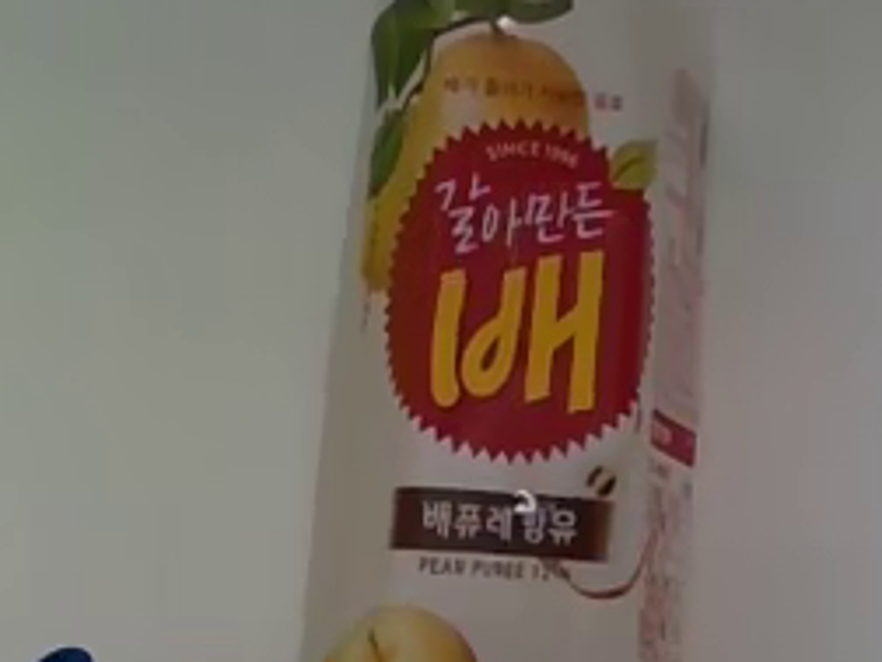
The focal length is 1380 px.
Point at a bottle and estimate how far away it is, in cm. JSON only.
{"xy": [498, 565], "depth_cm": 21.8}
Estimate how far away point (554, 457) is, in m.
0.223
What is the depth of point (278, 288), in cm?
31.6
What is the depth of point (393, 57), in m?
0.249
